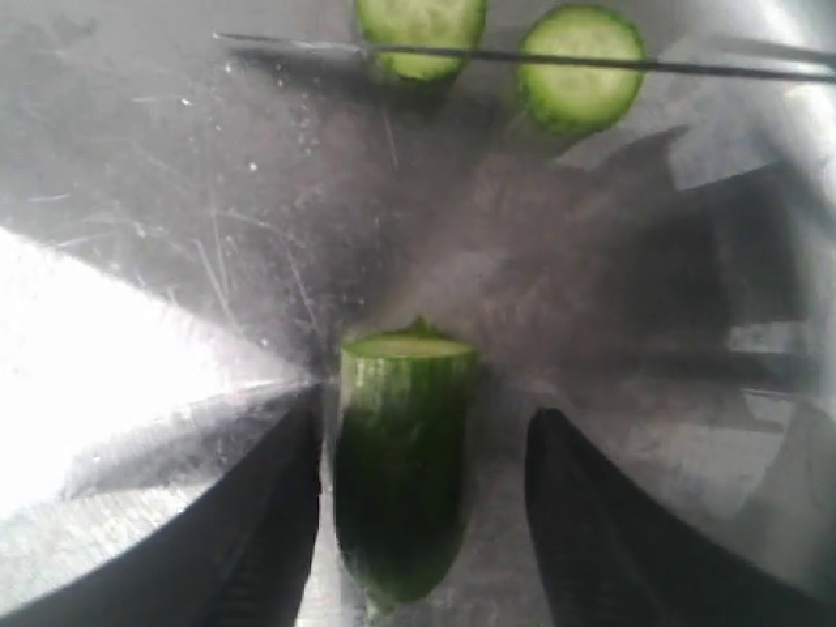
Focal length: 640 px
- What left/right and up/down correction puts the vegetable @ [410, 22] dead ahead of the jaws? Measure in inches. Return JSON. Use signs: + is right and down.
- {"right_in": -0.1, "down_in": -3.0}
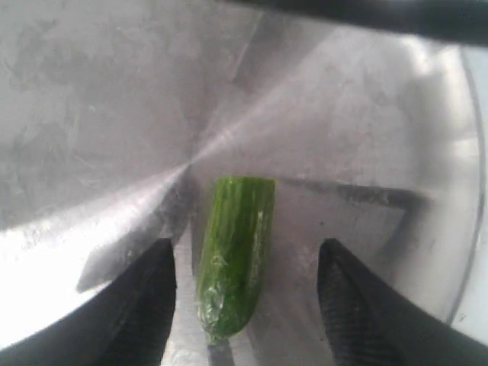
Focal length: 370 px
- What left/right and up/down correction puts the silver plate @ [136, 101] dead ahead of the jaws? Measure in inches. Return JSON. Count right and down as positive.
- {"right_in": -1.8, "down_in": -1.7}
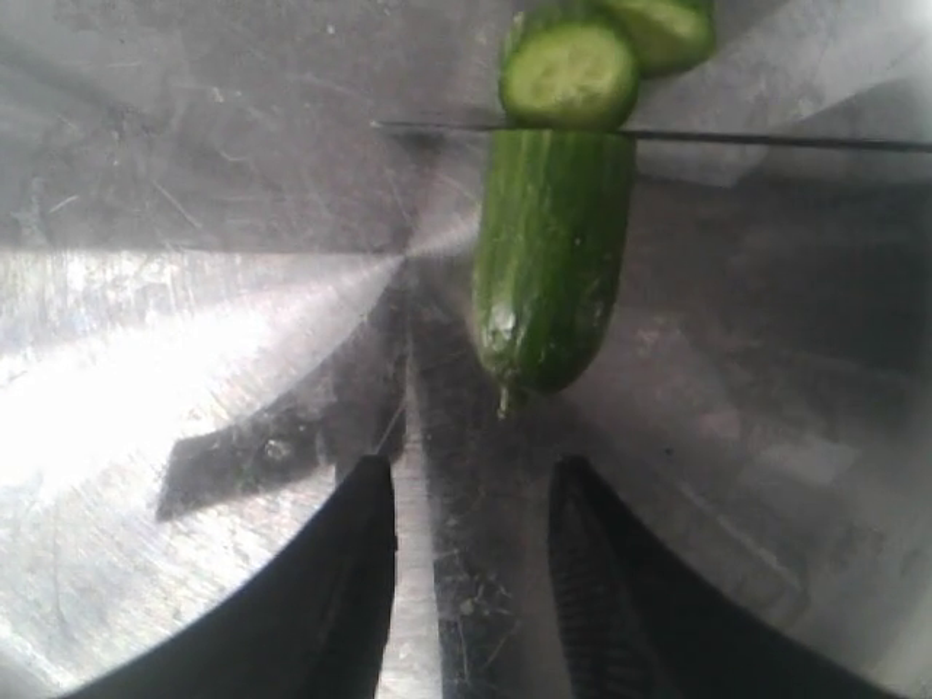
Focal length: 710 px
- What left/right and up/down correction puts the cucumber @ [558, 185] dead ahead of the jaws? Measure in inches. Return JSON. Count right and down as positive.
- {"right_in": 0.5, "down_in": -2.1}
